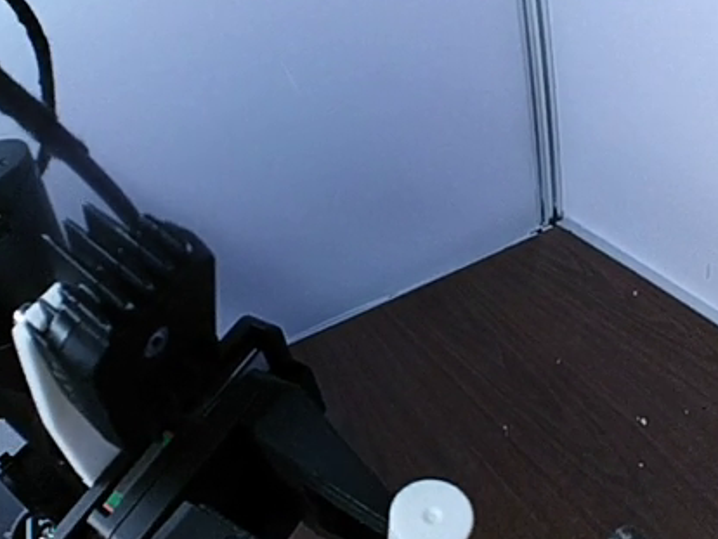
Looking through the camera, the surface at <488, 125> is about 0.81 meters away.
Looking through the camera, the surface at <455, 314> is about 0.74 meters away.
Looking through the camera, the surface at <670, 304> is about 0.66 meters away.
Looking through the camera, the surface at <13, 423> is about 0.22 meters away.
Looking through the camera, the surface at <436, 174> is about 0.81 meters away.
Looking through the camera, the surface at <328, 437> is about 0.16 meters away.
